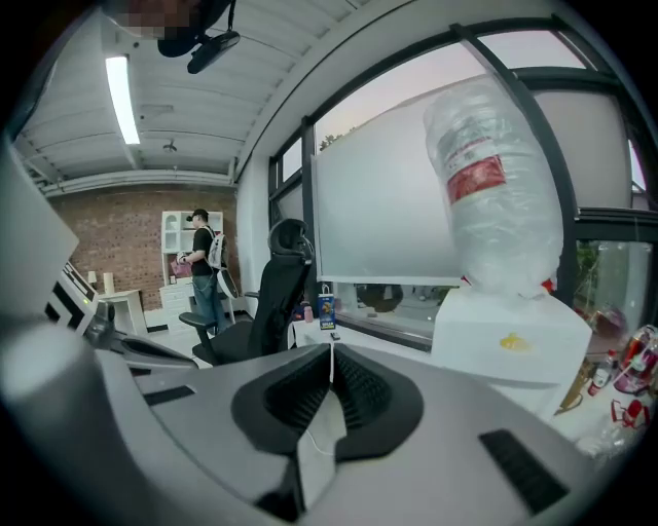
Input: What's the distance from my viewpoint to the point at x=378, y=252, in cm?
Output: About 102.5 centimetres.
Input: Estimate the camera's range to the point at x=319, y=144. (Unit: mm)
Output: About 1378 millimetres.
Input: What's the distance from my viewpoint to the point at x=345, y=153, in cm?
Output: About 111.5 centimetres.
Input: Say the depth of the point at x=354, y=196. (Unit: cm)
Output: About 111.6 centimetres.
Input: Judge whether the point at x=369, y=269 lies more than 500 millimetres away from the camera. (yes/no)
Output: Yes.
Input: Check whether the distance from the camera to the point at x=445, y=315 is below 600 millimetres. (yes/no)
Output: Yes.
